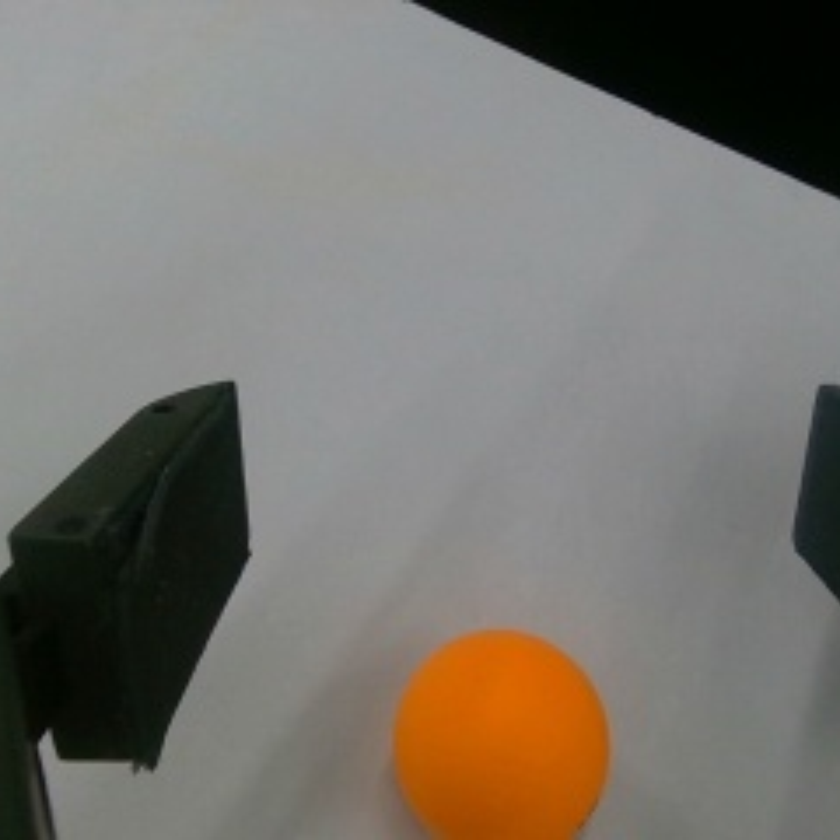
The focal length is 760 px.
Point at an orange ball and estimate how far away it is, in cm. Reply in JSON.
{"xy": [502, 726], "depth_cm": 12.8}
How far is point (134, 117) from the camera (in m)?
0.259
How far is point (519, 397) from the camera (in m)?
0.218
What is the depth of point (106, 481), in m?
0.075
